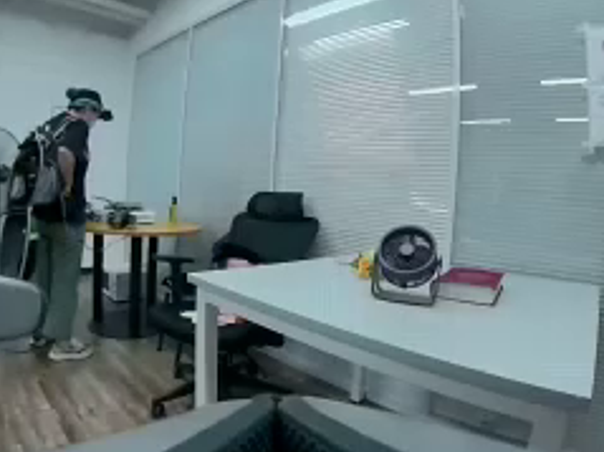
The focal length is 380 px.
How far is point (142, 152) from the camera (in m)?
3.626
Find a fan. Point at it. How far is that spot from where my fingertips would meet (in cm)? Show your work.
Where the fingertips would meet: pixel (251, 390), depth ~ 10.7 cm
Fan: pixel (405, 271), depth ~ 90.9 cm
Forward = object depth - fingertip depth = 90.9 - 10.7 = 80.2 cm
Right of the fingertips ~ 32.9 cm
Down from the fingertips ~ 9.7 cm
Straight-line distance = sqrt(forward**2 + right**2 + down**2) = sqrt(80.2**2 + 32.9**2 + 9.7**2) = 87.2 cm
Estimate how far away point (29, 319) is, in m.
0.112
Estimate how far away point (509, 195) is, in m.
1.400
